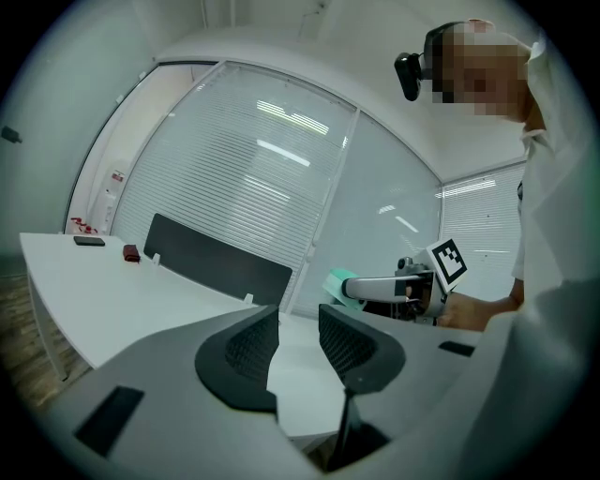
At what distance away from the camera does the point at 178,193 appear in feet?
2.036

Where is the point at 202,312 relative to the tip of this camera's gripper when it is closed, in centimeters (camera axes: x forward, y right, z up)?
(33.2, -37.5, -23.3)

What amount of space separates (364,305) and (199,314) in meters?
0.552

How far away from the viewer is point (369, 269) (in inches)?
35.07

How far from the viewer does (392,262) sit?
37.12 inches

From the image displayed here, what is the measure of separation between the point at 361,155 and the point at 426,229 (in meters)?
0.914

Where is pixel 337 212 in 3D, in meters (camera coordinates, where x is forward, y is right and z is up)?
(0.837, 0.229, 0.155)

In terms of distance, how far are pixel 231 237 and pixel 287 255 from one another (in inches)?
12.28

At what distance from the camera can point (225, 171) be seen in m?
0.688

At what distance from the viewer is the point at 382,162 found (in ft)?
3.106

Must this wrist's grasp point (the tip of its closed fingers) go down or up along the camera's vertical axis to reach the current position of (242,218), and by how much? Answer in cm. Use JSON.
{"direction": "up", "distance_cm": 15.3}

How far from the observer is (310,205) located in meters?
0.799

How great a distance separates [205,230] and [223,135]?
0.576m

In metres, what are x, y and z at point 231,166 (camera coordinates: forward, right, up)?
(0.695, -0.379, 0.398)

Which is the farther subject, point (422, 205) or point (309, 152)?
point (422, 205)

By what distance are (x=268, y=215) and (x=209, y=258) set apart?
1.238 ft

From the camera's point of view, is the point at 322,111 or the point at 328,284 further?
the point at 322,111

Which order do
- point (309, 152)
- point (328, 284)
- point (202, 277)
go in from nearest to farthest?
point (328, 284) → point (202, 277) → point (309, 152)

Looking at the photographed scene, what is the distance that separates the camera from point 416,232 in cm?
102.2

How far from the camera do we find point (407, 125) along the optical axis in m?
1.033

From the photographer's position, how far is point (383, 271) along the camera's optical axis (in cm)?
92.1

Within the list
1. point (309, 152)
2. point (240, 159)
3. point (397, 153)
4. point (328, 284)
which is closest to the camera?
point (328, 284)

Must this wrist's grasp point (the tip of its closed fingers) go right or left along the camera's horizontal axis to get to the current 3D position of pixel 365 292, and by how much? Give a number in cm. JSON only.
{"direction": "right", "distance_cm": 7.1}

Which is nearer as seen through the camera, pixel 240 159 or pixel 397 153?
pixel 240 159

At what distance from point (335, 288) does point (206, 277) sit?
702 millimetres

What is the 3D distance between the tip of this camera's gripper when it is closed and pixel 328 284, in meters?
0.092

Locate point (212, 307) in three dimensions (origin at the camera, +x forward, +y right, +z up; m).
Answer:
(0.500, -0.361, -0.293)
